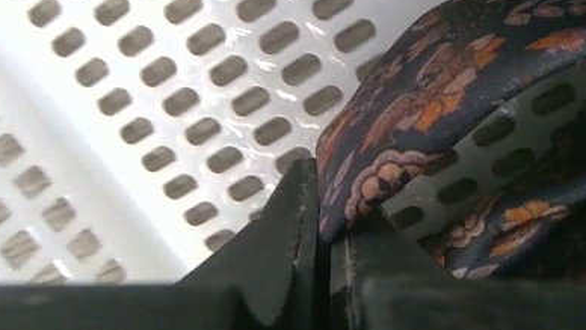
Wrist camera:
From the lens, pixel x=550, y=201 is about 0.14 m away.
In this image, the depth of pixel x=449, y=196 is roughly 0.16 m.
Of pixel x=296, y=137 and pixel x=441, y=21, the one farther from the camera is pixel x=296, y=137.
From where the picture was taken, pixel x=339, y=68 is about 0.16 m away.
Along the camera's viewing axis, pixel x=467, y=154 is 0.16 m out.
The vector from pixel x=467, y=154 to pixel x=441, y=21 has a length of 0.05 m.
